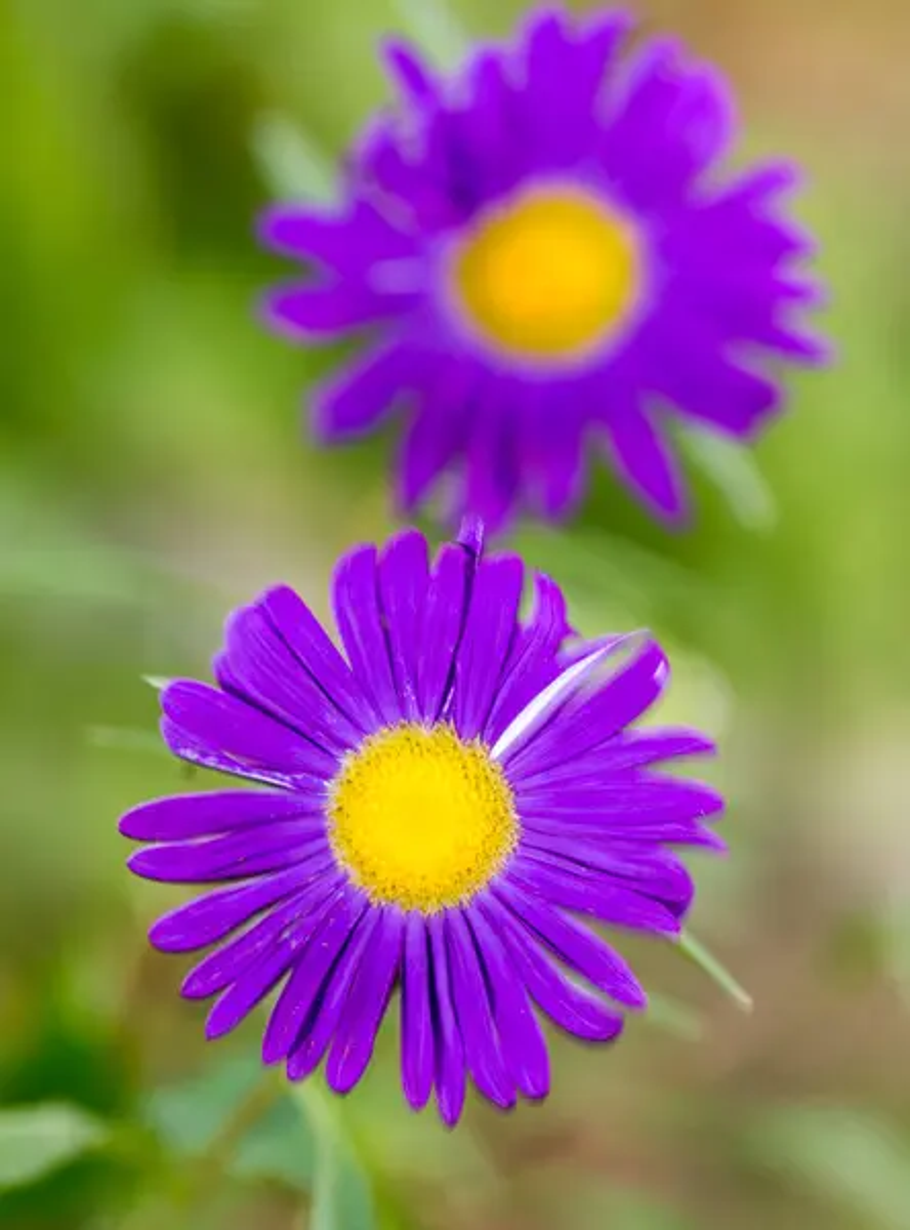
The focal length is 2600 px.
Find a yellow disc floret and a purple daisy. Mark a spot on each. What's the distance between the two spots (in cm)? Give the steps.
Yellow disc floret: pixel (421, 818), depth ~ 17.2 cm
Purple daisy: pixel (425, 825), depth ~ 17.2 cm
Offset in the image plane ~ 0.0 cm
Depth offset = 17.2 - 17.2 = 0.0 cm
Straight-line distance = sqrt(offset in the image plane**2 + depth offset**2) = sqrt(0.0**2 + 0.0**2) = 0.0 cm
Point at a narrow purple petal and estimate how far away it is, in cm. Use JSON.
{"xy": [445, 1030], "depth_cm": 17.3}
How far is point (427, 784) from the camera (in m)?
0.173
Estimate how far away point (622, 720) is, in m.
0.170
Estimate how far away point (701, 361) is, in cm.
24.3
